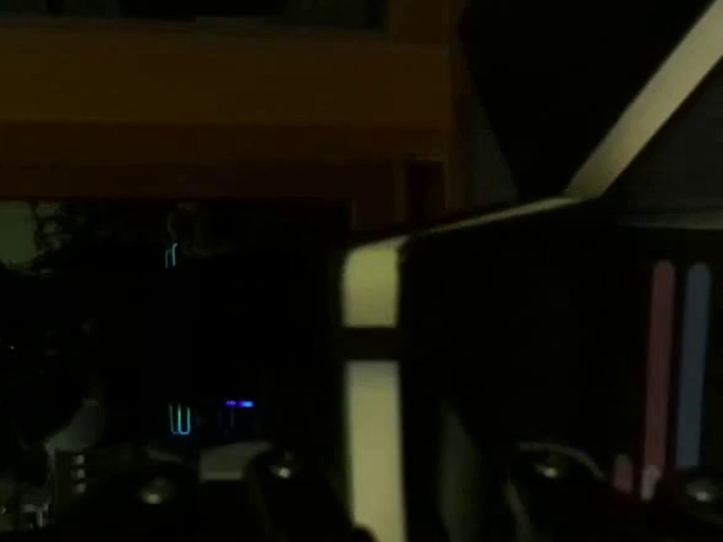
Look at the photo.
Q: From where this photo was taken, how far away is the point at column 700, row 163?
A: 26.4cm.
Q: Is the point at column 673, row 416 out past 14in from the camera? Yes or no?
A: No.
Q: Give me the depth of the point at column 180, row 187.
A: 38.1cm.
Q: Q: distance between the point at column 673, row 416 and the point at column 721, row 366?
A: 2.3cm.
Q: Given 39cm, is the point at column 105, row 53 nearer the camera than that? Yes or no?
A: Yes.
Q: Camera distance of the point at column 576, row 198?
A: 29.6cm.
